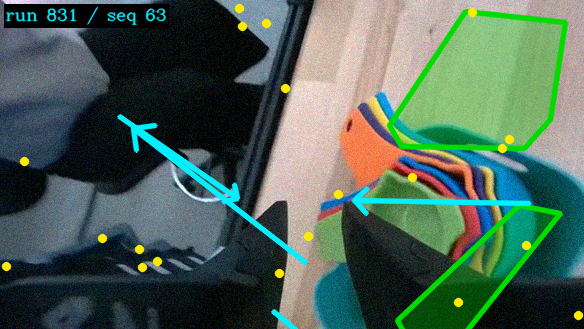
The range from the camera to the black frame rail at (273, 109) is 32.5 cm.
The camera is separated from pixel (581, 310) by 3.5 cm.
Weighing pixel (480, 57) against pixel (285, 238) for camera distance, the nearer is pixel (285, 238).
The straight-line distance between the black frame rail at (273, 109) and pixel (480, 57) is 19.6 cm.
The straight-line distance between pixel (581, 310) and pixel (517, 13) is 28.1 cm.
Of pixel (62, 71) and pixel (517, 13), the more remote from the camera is pixel (62, 71).
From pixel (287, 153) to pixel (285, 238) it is 22.7 cm.
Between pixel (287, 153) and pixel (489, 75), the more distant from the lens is pixel (287, 153).
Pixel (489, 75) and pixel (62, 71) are 66.3 cm apart.
